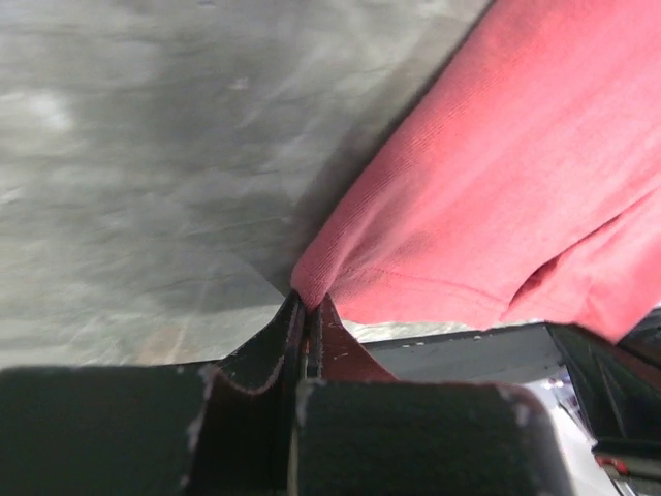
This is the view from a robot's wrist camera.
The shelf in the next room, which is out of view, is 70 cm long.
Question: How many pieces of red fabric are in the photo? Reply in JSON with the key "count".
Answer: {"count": 1}

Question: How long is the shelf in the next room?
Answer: The shelf in the next room is 70 cm long.

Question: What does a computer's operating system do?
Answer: It manages the computer's hardware and lets other programs run on it.

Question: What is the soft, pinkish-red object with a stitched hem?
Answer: It is a piece of fabric, possibly a garment.

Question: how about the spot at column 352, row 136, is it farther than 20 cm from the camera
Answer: Nope.

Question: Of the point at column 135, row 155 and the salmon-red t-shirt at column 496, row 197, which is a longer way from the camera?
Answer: The salmon-red t-shirt is the farther one.

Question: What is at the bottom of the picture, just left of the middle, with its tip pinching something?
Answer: a black gripper

